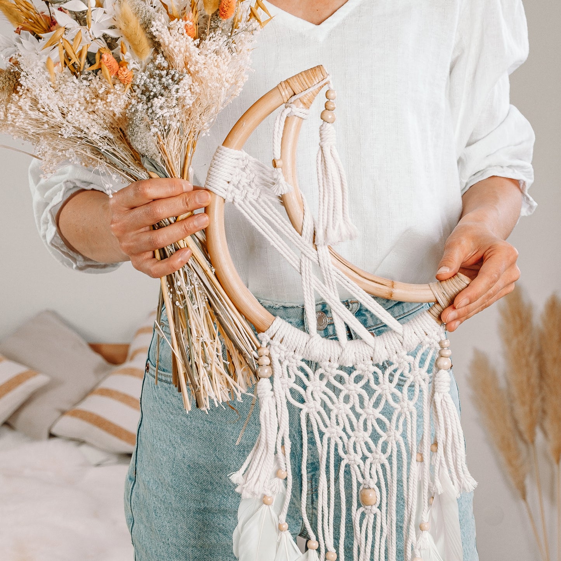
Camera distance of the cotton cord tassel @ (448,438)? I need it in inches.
About 29.6 inches.
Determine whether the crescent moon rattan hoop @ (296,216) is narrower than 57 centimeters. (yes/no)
Yes.
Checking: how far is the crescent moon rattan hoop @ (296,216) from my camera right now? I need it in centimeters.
About 73.7 centimeters.
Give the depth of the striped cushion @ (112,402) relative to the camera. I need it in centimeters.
About 171.0 centimeters.
